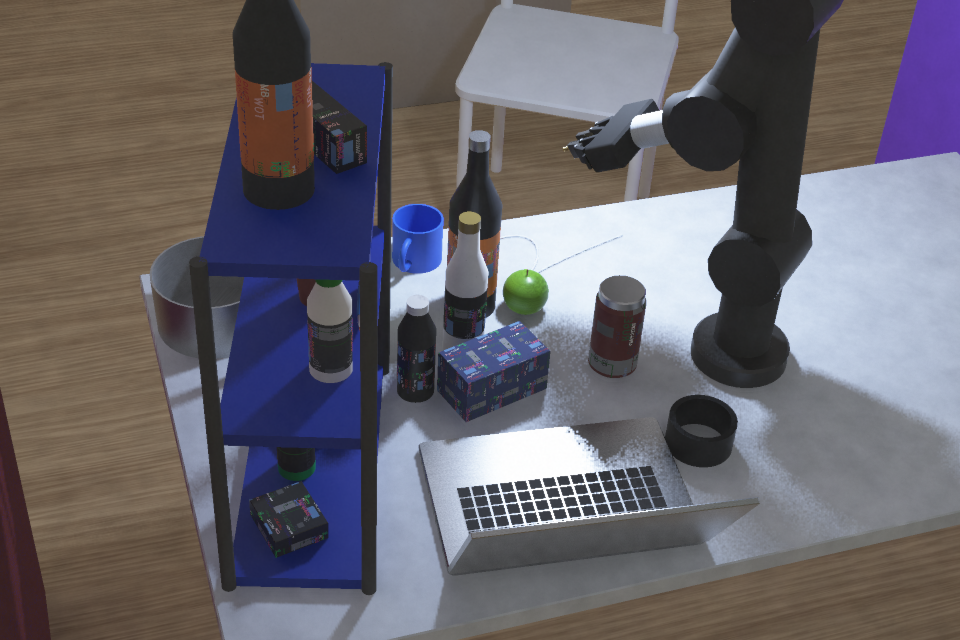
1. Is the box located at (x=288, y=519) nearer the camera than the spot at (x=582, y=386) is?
Yes
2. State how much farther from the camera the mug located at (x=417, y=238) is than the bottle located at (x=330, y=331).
Approx. 1.9ft
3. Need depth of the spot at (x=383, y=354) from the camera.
Approx. 6.7ft
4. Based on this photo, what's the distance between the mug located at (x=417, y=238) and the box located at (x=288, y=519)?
Approx. 1.9ft
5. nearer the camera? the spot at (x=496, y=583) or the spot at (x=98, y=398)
The spot at (x=496, y=583)
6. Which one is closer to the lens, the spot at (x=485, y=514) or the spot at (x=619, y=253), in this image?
The spot at (x=485, y=514)
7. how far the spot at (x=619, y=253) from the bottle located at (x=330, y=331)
Approx. 2.6ft
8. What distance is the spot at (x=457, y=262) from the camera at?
Approx. 6.6ft
